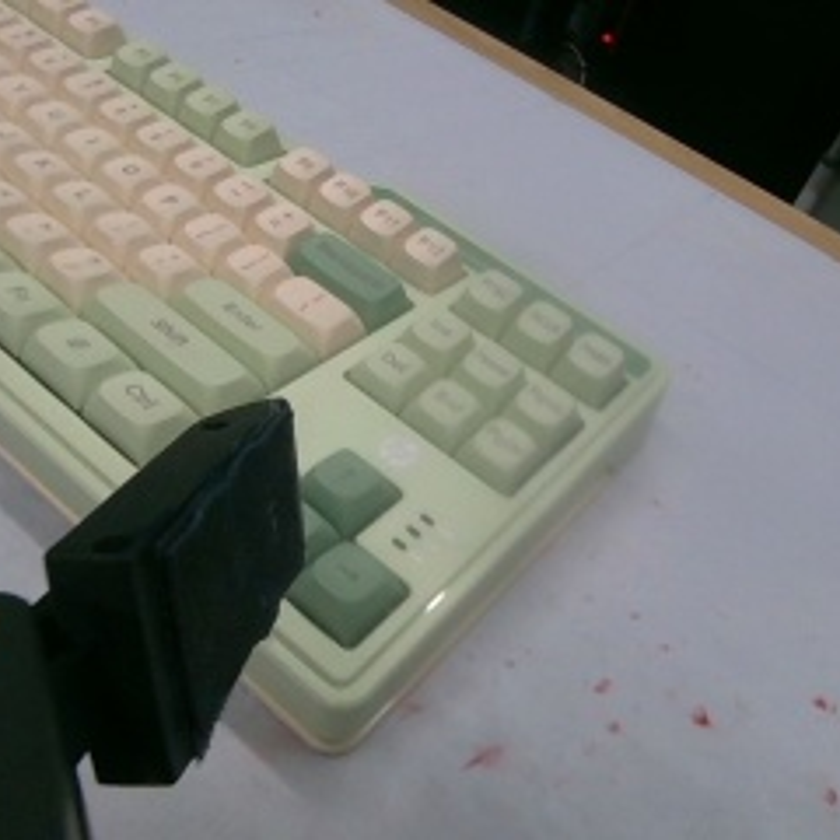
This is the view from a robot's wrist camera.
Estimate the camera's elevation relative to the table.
~16.9 centimetres.
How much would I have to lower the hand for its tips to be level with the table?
~9.4 centimetres.
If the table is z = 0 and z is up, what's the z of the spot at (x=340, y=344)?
~2.8 centimetres.
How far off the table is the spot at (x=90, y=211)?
~2.9 centimetres.
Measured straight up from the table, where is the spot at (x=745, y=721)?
~0.0 centimetres.
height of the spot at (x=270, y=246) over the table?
~3.0 centimetres.
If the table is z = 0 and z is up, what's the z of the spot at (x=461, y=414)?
~3.3 centimetres.
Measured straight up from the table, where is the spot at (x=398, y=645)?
~2.2 centimetres.
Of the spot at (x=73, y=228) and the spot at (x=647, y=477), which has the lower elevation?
The spot at (x=647, y=477).
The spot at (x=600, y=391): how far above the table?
~3.5 centimetres.
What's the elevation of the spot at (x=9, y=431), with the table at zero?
~1.5 centimetres.
